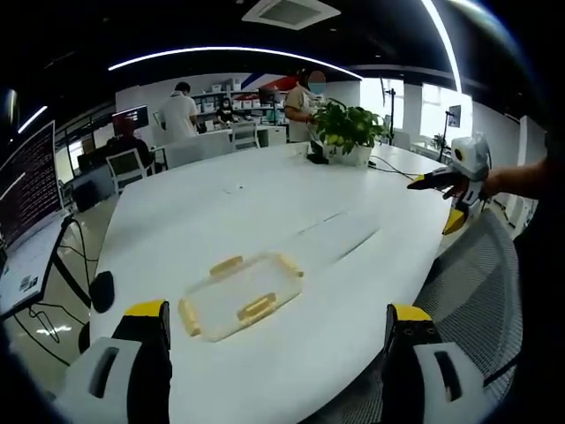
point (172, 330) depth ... 8 in.
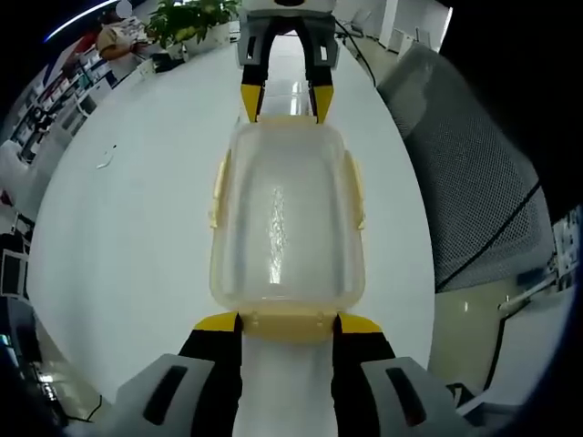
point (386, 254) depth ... 8 in.
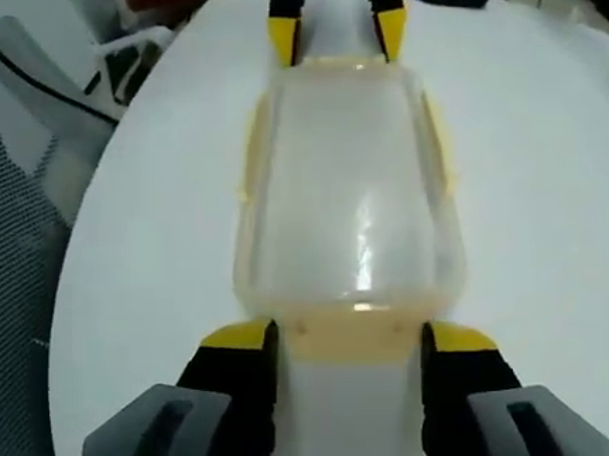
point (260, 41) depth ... 10 in.
